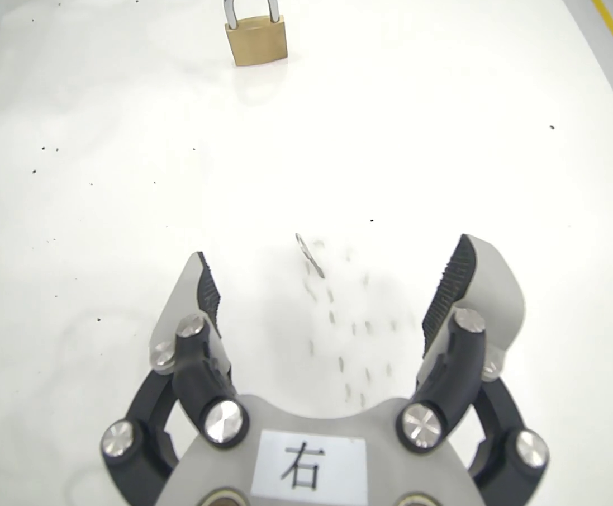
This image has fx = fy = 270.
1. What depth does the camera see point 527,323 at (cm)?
17.4
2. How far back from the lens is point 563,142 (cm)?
20.2
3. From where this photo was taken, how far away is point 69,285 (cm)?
18.1
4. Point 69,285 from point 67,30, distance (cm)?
25.0
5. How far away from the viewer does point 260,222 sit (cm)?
18.5
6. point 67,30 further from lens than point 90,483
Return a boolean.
true
